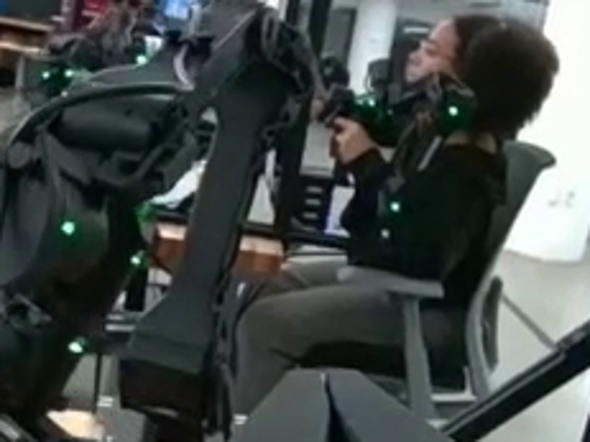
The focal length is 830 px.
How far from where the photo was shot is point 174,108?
0.537m

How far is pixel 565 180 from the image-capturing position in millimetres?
5262

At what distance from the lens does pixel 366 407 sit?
90 millimetres

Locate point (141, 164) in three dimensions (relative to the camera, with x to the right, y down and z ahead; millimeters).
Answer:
(-96, -35, 518)

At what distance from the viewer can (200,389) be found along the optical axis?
63.5cm

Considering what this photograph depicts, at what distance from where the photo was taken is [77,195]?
0.503 meters

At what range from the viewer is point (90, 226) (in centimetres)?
50.6

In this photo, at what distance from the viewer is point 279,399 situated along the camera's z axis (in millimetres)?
93

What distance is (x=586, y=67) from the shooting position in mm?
5153

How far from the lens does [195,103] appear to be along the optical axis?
547mm
